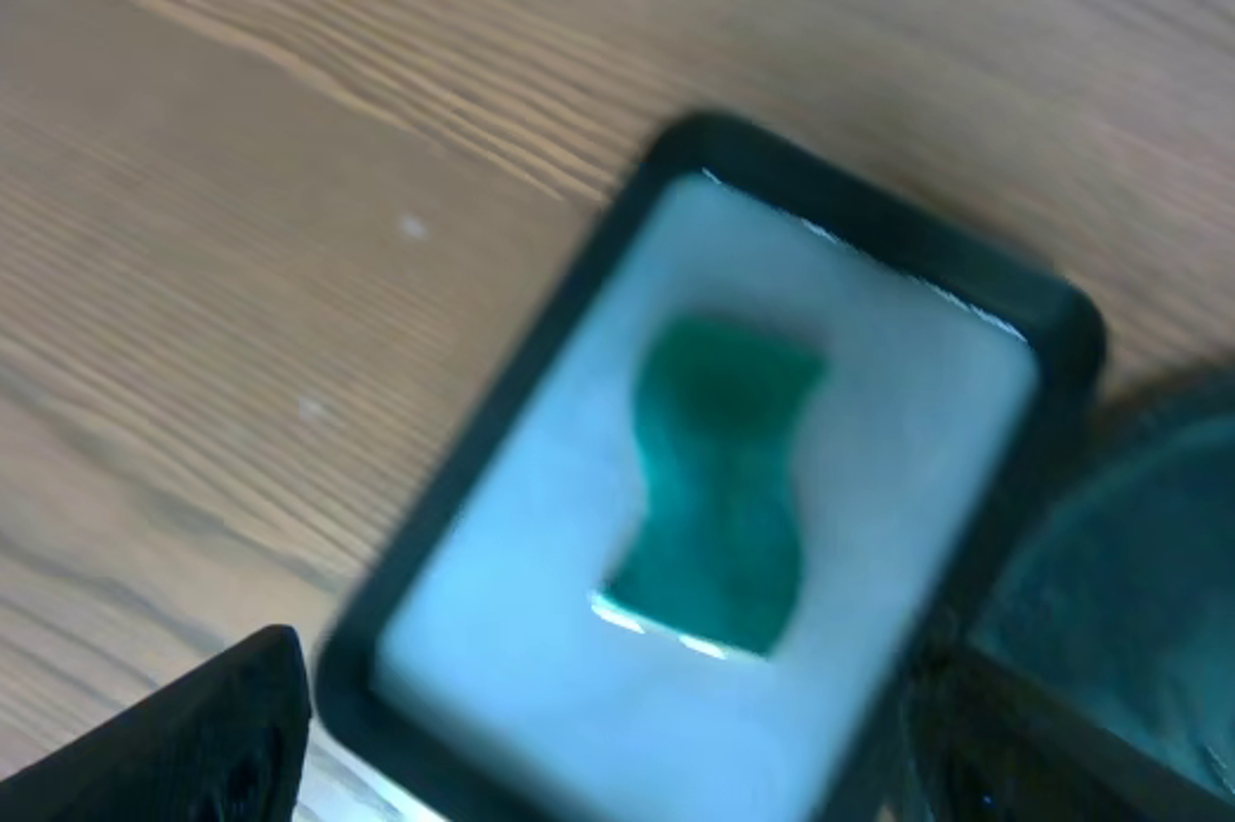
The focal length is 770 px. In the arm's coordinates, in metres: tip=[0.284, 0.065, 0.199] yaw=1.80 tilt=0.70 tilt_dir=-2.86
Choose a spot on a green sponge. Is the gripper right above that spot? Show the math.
Green sponge: pixel (703, 582)
Spot straight below the gripper: (626, 619)
Offset right in the image: about 0.026 m
Offset up in the image: about 0.012 m
Image right, in the arm's axes = (cos(yaw), sin(yaw)) = (cos(1.80), sin(1.80)) = (-0.227, 0.974)
Image up, in the arm's axes = (-sin(yaw), cos(yaw)) = (-0.974, -0.227)
Move = offset right * image right + offset up * image up = 0.026 * (-0.227, 0.974) + 0.012 * (-0.974, -0.227) = (-0.018, 0.023) m
New position = tip + move = (0.284, 0.065) + (-0.018, 0.023) = (0.266, 0.088) m
Length of the move = sqrt((-0.018)^2 + 0.023^2) = 0.029 m
Lined up (within 0.02 m)? 0.029 >= 0.02, so no
